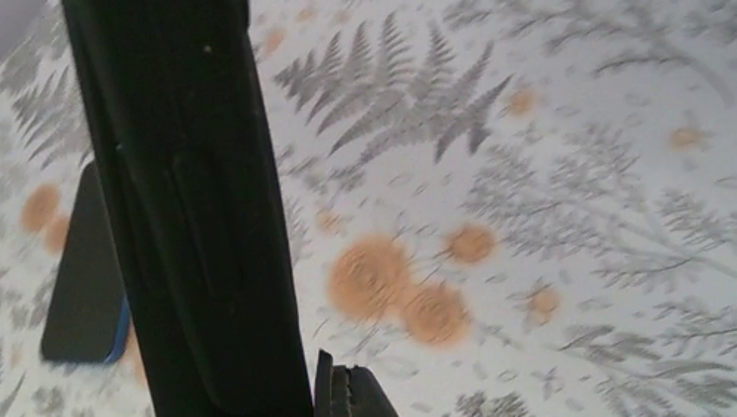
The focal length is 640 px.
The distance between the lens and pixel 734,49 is 310 millimetres.
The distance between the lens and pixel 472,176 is 338 millimetres.
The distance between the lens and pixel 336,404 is 80 millimetres.
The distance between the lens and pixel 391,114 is 373 millimetres.
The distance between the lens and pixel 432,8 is 391 millimetres.
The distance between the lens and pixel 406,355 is 316 millimetres.
